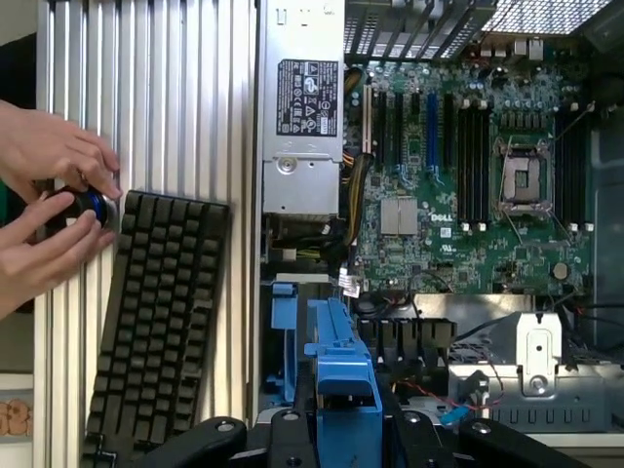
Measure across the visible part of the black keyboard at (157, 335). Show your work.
Real size ≈ 12.1 cm
Endpoints: (104, 327), (206, 344)
Size in pixels = √((206 - 104)² + (344 - 327)²) = 103 px
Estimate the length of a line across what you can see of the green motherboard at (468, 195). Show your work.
Real size ≈ 28.6 cm
Endpoints: (468, 62), (468, 292)
Size in pixels = 292 - 62 = 230 px
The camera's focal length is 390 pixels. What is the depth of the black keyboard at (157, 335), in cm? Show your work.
Distance = focal length · real size / size in pixels = 390 · 12.1 / 103 = 45.8 cm
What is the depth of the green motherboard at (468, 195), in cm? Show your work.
Distance = focal length · real size / size in pixels = 390 · 28.6 / 230 = 48.5 cm
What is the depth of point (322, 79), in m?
0.32
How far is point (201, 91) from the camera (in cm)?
48.2
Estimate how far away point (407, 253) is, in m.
0.47
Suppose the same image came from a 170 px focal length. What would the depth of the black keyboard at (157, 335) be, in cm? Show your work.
Distance = focal length · real size / size in pixels = 170 · 12.1 / 103 = 20.0 cm
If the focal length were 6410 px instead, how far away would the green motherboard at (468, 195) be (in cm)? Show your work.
Distance = focal length · real size / size in pixels = 6410 · 28.6 / 230 = 797.1 cm
